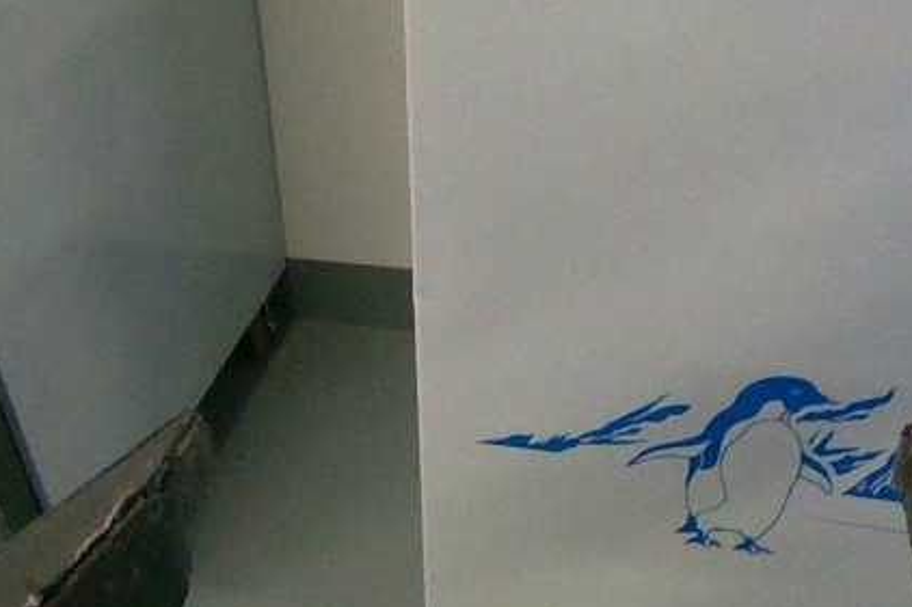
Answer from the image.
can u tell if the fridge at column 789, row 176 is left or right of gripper right
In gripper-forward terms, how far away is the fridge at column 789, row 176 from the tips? 26.5 centimeters
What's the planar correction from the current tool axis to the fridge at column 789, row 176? right: 12.8 centimeters, then down: 8.2 centimeters
